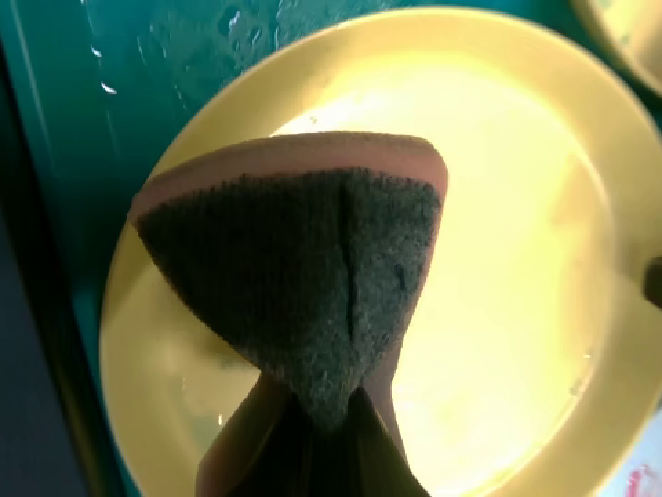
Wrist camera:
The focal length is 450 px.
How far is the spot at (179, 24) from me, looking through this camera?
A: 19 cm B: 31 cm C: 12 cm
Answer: C
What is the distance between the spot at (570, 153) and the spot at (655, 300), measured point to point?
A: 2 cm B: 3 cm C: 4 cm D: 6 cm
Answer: D
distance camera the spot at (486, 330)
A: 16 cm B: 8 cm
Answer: A
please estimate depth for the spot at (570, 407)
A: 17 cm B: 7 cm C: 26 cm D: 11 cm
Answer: A
